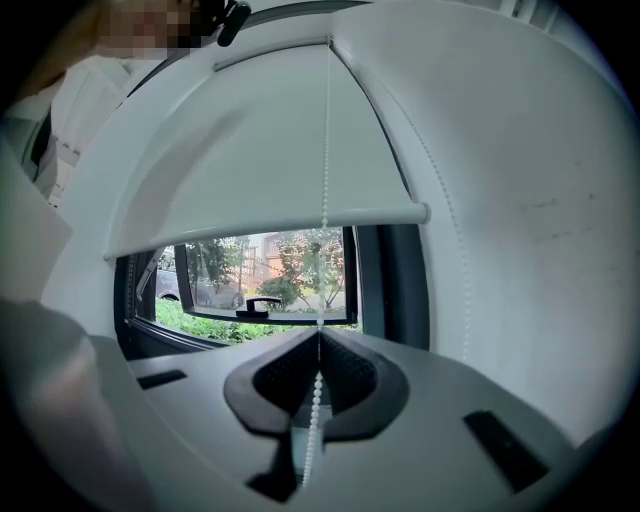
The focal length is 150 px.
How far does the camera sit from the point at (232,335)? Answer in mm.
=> approx. 609 millimeters
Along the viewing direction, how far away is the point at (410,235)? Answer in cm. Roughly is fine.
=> approx. 19 centimeters
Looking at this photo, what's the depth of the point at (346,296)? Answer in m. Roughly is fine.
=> approx. 0.43 meters
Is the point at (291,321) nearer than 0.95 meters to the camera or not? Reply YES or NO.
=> YES
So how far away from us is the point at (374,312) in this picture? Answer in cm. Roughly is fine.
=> approx. 20 centimeters
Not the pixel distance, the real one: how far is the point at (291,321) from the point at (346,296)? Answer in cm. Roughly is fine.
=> approx. 19 centimeters
